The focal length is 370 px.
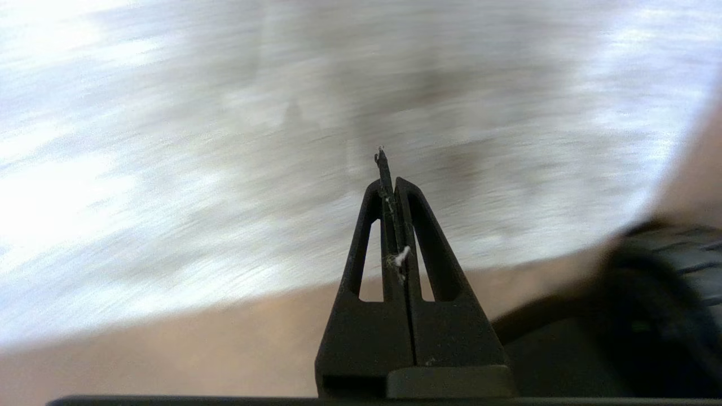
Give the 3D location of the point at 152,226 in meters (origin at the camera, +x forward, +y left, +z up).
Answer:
(0.250, 0.144, -0.014)

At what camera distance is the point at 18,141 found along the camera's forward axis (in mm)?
194

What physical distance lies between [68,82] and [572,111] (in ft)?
0.915

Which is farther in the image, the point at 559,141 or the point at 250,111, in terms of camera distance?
the point at 559,141

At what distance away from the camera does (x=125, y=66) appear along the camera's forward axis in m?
0.176

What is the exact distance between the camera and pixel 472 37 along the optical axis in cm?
19.1

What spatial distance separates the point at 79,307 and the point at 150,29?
0.253 meters

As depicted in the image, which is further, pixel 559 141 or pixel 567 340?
pixel 567 340

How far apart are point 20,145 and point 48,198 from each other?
3.9 cm

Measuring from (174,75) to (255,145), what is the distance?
55mm

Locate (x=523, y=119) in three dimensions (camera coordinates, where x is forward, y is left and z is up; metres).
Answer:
(0.229, -0.100, 0.055)

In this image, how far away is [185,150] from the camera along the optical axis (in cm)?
21.3

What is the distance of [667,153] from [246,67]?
29.5 cm

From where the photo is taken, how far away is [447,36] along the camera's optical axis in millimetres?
189

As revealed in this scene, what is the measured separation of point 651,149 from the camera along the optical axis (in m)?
0.261

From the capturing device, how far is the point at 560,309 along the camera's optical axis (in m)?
0.431

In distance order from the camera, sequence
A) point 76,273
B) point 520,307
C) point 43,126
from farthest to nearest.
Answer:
point 520,307, point 76,273, point 43,126

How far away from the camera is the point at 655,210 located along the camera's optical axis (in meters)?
0.314

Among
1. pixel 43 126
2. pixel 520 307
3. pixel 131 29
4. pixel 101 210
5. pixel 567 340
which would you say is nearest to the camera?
pixel 131 29

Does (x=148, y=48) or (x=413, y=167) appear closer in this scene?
(x=148, y=48)

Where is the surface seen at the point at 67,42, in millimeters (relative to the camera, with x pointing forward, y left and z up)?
(166, 134, 75)

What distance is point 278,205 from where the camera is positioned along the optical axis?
0.827 ft
